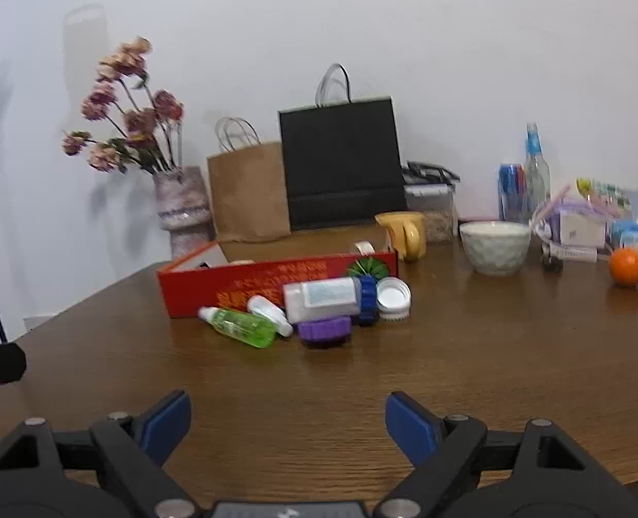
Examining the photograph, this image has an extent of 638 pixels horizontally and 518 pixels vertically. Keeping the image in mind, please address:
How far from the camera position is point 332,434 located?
9.88 inches

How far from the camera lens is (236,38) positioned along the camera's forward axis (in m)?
0.877

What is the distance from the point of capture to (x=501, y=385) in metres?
0.280

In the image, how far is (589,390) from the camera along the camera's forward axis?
0.804ft

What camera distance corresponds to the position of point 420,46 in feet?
2.684

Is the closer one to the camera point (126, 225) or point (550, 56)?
point (550, 56)

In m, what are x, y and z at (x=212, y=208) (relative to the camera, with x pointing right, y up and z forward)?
(-0.267, 0.133, 0.950)

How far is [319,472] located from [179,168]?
2.668 ft

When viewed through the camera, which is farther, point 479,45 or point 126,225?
point 126,225

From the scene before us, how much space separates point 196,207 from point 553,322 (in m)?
0.799

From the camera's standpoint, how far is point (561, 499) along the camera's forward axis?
0.048 m

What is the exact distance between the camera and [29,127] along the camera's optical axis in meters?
1.022

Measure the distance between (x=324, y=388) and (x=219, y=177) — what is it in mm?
741

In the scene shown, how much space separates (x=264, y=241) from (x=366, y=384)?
0.452 metres

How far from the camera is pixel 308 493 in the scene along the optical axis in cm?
19.7

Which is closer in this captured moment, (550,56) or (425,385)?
(425,385)

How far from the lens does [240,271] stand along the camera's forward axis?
19.32 inches

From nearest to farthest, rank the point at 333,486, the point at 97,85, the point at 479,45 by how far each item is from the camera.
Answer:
the point at 333,486 → the point at 97,85 → the point at 479,45

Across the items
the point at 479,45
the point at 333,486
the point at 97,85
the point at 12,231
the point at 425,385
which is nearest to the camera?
the point at 333,486

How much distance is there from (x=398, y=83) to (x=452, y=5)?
0.276 m

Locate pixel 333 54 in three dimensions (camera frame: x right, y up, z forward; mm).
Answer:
(44, 509, 856)

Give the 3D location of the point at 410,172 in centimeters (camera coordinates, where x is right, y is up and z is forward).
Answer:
(20.0, 19.2, 81.3)

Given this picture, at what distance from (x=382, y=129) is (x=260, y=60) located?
37.7 cm
